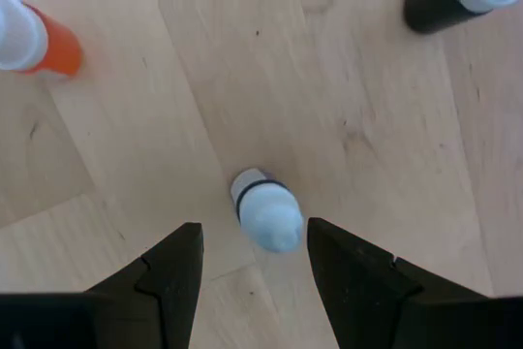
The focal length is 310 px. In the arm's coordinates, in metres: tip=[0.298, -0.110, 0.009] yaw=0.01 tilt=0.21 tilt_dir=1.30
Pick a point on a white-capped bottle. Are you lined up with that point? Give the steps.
White-capped bottle: at (267, 210)
Where the gripper would land: (256, 230)
Offset right in the image ≈ -0.001 m
Offset up in the image ≈ 0.013 m
Image right, in the arm's axes = (cos(yaw), sin(yaw)) = (cos(0.01), sin(0.01)) = (1.000, 0.010)
Image up, in the arm's axes = (-sin(yaw), cos(yaw)) = (-0.010, 1.000)
Move = offset right · image right + offset up · image up = -0.001 · (1.000, 0.010) + 0.013 · (-0.010, 1.000) = (-0.001, 0.013) m
New position = tip + move = (0.298, -0.110) + (-0.001, 0.013) = (0.297, -0.097) m
Length of the move = √((-0.001)² + 0.013²) = 0.013 m
Lined up (within 0.02 m)? 0.013 < 0.02, so yes
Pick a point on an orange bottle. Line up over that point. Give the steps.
Orange bottle: at (12, 39)
Where the gripper would land: (256, 230)
Offset right in the image ≈ -0.061 m
Offset up in the image ≈ 0.056 m
Image right, in the arm's axes = (cos(yaw), sin(yaw)) = (cos(0.01), sin(0.01)) = (1.000, 0.010)
Image up, in the arm's axes = (-sin(yaw), cos(yaw)) = (-0.010, 1.000)
Move = offset right · image right + offset up · image up = -0.061 · (1.000, 0.010) + 0.056 · (-0.010, 1.000) = (-0.062, 0.055) m
New position = tip + move = (0.298, -0.110) + (-0.062, 0.055) = (0.236, -0.055) m
Length of the move = √((-0.062)² + 0.055²) = 0.083 m
Lined up to begin with (within 0.02 m)? 0.083 ≥ 0.02, so no
